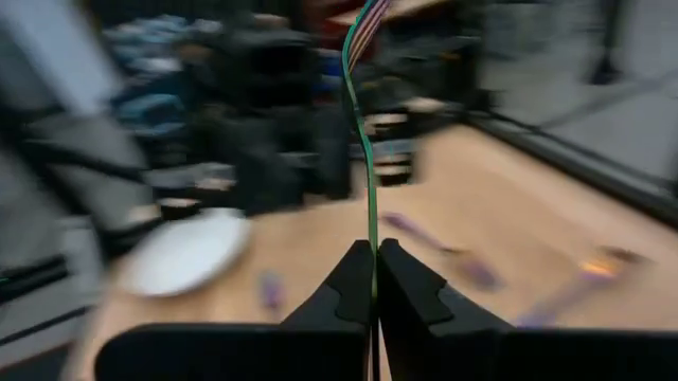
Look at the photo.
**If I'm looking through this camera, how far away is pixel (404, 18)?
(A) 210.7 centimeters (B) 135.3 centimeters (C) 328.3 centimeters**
C

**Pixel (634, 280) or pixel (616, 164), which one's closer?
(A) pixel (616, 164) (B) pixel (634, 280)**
B

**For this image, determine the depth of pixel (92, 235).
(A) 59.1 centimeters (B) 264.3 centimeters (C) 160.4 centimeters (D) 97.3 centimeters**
A

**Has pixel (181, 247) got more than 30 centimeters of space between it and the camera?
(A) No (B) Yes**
B

